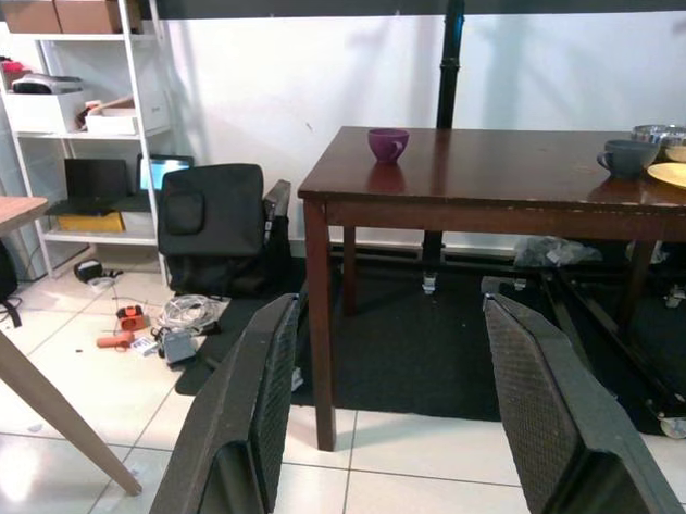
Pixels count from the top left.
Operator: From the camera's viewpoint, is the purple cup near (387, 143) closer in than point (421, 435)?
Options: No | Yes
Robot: Yes
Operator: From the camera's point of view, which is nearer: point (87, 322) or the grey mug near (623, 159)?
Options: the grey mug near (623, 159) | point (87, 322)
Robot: the grey mug near (623, 159)
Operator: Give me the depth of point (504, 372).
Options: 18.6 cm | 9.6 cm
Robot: 9.6 cm
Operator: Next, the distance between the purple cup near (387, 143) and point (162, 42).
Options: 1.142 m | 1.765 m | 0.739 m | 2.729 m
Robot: 1.142 m
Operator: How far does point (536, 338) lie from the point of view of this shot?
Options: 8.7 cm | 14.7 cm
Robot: 8.7 cm
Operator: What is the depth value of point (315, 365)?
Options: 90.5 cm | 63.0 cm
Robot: 90.5 cm
